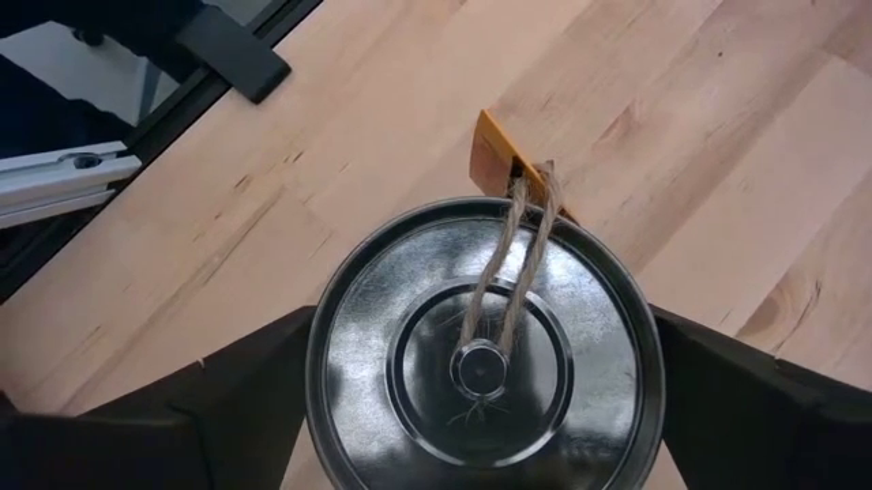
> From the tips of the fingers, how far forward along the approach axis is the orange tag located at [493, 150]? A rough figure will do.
Around 3 cm
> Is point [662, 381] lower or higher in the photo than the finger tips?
Lower
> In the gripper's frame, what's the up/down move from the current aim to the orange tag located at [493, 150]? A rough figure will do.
Up 4 cm
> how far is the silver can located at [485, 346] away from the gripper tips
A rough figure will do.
Around 2 cm
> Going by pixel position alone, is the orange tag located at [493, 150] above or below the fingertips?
Above
